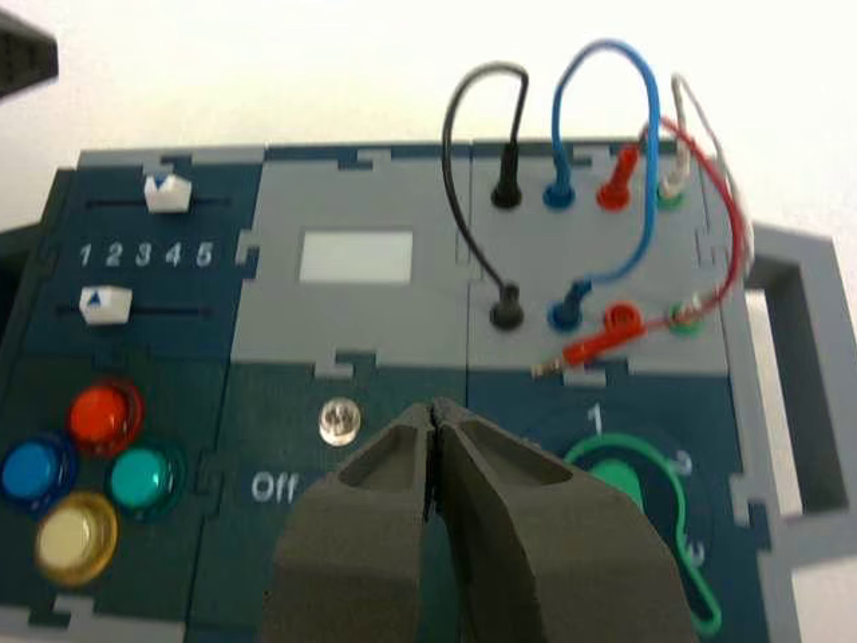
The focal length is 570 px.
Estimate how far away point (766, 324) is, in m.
0.30
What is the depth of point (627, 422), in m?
0.21
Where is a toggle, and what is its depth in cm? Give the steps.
Location: (339, 423)
Opposite edges: (340, 397), (340, 446)
Span in pixels = 446 - 397 = 49 px
Actual span ≈ 1.9 cm
Depth = focal length × actual span / span in pixels = 570 × 1.9 / 49 = 22.1 cm
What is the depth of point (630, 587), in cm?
7.0
